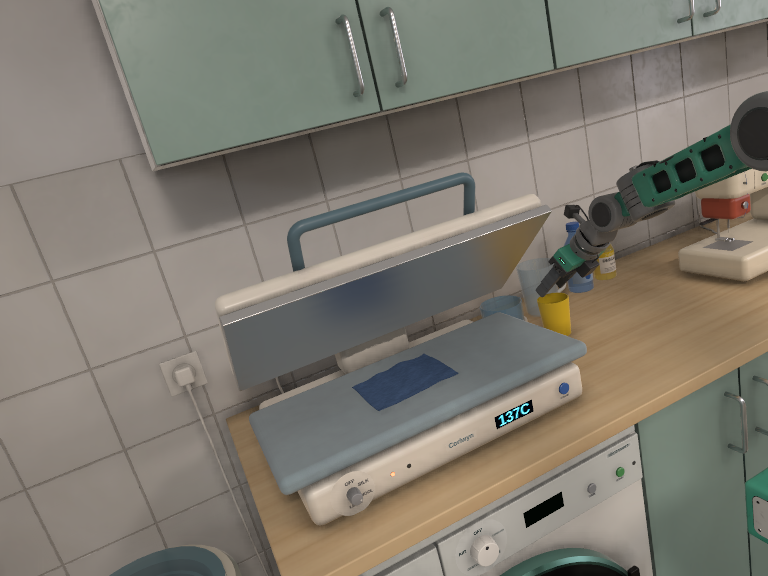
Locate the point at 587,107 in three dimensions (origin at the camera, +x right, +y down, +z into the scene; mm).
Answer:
(579, -513, 1560)

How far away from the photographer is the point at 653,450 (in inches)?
40.38

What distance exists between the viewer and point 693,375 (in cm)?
100.1

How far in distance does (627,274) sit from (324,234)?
2.865 ft

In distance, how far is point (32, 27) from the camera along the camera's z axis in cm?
102.3

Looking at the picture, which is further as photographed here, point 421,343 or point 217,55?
point 421,343

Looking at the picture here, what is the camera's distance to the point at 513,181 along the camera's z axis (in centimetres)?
150.3

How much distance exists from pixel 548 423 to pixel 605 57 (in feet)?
2.598

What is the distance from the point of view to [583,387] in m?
1.051

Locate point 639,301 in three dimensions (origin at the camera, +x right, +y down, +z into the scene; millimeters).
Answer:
(635, 34, 1364)

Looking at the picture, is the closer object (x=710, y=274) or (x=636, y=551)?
(x=636, y=551)

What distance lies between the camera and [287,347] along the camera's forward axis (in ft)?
3.118

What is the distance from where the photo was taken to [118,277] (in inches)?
45.35

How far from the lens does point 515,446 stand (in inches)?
36.50

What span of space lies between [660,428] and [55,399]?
120.7 cm

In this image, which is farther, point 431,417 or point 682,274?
point 682,274

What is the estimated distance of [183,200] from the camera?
1.177 m

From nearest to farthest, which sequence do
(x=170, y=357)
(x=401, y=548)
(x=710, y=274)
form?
(x=401, y=548)
(x=170, y=357)
(x=710, y=274)

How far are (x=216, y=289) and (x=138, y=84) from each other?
0.512 meters

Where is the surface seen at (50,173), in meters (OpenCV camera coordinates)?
(-0.653, -0.224, 1.074)

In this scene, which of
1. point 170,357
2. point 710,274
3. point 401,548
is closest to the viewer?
point 401,548

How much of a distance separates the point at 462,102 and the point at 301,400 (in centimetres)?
85.1

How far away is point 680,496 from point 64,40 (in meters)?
1.485
